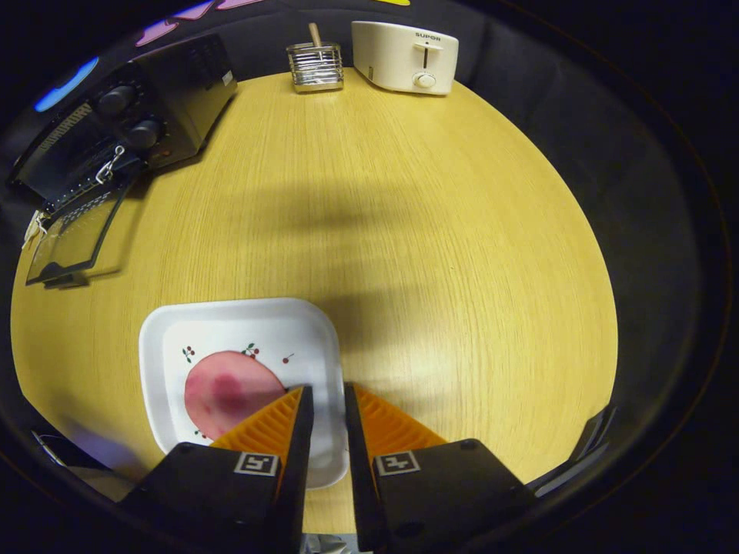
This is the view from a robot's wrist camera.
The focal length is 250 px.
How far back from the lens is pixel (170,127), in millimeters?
143 millimeters
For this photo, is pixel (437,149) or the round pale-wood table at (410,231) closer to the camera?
the round pale-wood table at (410,231)
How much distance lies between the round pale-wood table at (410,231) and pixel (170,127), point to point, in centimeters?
26.3 centimeters
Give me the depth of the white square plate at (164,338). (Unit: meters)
0.151 meters
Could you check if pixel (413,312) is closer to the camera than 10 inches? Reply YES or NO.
YES
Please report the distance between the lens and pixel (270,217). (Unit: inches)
7.8 inches
